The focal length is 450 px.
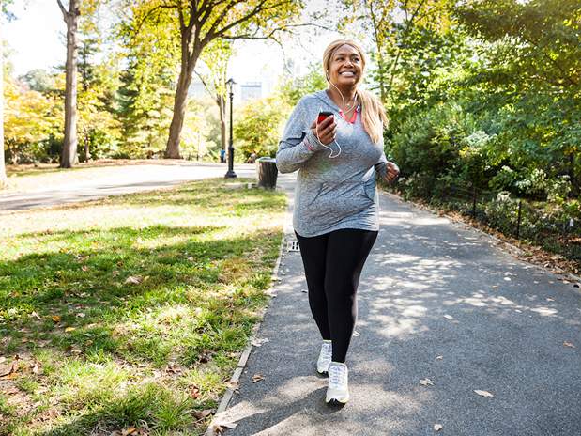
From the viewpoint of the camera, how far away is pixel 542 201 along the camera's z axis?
11520 mm

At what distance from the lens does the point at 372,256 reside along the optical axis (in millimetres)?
6664

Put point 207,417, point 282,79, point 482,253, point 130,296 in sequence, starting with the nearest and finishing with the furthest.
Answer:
point 207,417, point 130,296, point 482,253, point 282,79

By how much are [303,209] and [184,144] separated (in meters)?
39.1

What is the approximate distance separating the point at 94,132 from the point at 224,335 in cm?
3743

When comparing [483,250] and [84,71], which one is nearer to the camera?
[483,250]

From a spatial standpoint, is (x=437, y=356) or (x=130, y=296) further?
(x=130, y=296)

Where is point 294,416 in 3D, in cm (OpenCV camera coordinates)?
(2, 118, 265)

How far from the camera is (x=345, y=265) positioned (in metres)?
2.60

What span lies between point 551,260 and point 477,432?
4872 mm

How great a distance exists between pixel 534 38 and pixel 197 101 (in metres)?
54.5

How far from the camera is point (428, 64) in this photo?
1263 cm

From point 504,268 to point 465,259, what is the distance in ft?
1.88

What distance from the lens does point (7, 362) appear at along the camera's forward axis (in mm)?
3214

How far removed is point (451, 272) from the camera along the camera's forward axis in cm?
584

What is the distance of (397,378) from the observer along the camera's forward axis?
313cm

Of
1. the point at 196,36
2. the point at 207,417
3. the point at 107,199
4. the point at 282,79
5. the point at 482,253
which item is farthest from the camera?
the point at 282,79

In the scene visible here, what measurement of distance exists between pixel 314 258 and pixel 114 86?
3235 centimetres

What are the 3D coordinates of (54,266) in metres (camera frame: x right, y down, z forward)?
(-2.78, 0.57, 5.39)

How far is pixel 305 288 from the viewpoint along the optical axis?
5.05 meters

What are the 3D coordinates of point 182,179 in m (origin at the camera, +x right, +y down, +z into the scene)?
(-4.38, -1.58, 18.37)

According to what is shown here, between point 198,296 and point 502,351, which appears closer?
point 502,351

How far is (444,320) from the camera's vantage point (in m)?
4.23
